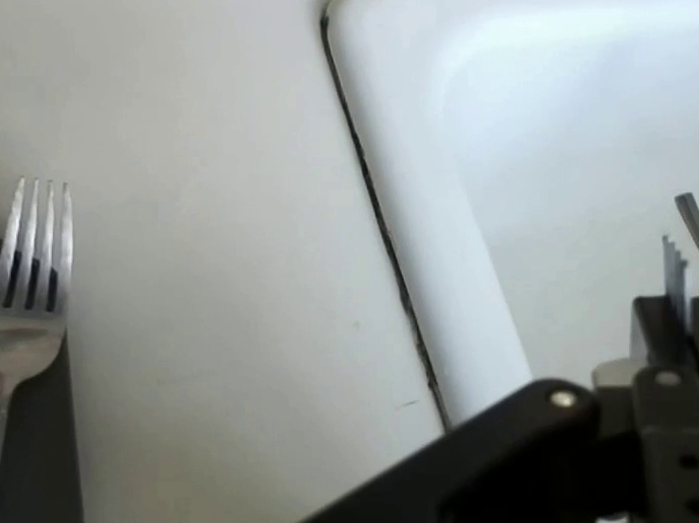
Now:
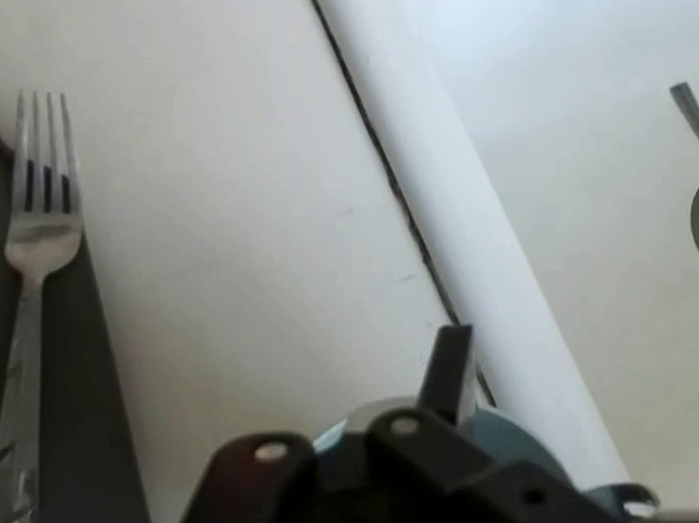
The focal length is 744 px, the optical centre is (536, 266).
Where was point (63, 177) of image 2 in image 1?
[51, 272]
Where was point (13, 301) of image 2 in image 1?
out of view
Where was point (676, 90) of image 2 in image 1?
[680, 200]
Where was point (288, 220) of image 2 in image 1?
[289, 330]
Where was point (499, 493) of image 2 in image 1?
on the gripper
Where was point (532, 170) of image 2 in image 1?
[532, 271]
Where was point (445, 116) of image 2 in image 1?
[466, 230]
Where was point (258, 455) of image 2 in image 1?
on the gripper
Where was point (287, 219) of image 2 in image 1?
[288, 329]
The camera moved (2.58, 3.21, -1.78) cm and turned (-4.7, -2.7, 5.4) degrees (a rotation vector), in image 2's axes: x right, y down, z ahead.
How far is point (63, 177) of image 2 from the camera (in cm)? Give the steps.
In image 1: (51, 272)
Lens distortion: small
With the camera's turn undone = (51, 272) rotated by (4.7, 2.7, -5.4) degrees = (99, 254)
Parallax in y = 254 − 177 = 77 px
Pixels from centre = 254 − 266 = -12 px
Depth = (focal length × move down − pixels from centre × move ahead) ÷ parallax = (744 × 3.21 − (-12) × (-1.78)) ÷ 77 = (2388.24 − 21.36) ÷ 77 = 2366.88 ÷ 77 = 30.7 cm
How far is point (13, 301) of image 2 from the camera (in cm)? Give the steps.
In image 1: out of view, so can't triangulate
Estimated depth ≈ 29.1 cm
